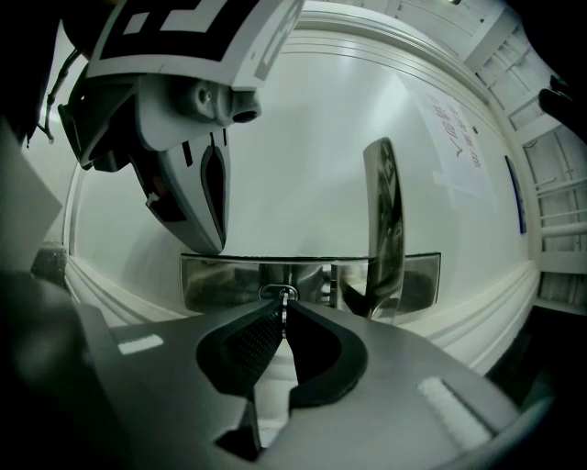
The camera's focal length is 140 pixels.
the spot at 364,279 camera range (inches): 4.7
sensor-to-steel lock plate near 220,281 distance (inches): 5.4
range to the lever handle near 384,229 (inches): 3.1
